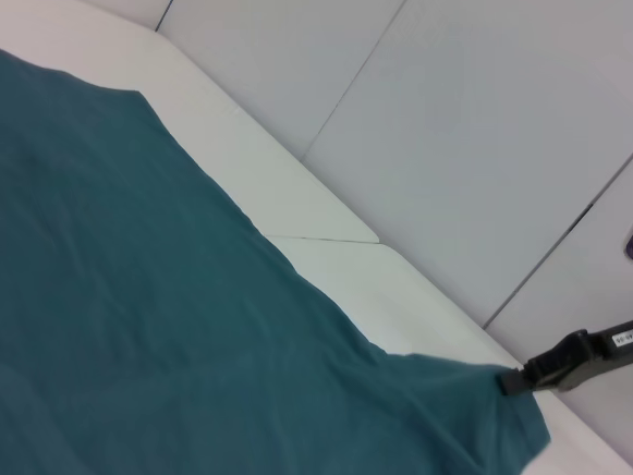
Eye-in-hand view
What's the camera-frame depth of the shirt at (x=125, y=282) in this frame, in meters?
~0.459 meters

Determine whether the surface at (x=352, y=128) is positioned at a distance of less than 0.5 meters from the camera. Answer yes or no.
No

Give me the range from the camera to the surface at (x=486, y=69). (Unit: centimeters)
~88.7 centimeters

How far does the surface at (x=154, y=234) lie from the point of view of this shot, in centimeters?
~54.1 centimeters

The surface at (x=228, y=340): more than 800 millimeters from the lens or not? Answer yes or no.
No

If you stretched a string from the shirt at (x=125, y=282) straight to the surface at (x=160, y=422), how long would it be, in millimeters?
~126 millimeters

